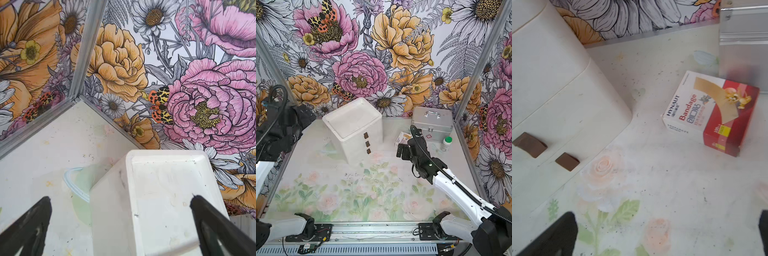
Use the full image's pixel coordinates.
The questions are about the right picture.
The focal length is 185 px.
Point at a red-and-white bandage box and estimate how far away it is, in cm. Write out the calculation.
Pixel: (716, 112)
Opposite edges: (672, 96), (749, 123)
Span in pixels = sqrt((749 - 672)^2 + (123 - 96)^2) = 82 px
Real span: about 12.9 cm
Distance from the camera = focal length * real span / span in pixels = 185 * 12.9 / 82 = 29.1 cm
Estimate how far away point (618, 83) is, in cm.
43.5
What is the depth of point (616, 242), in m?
0.282
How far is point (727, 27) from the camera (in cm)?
24.4
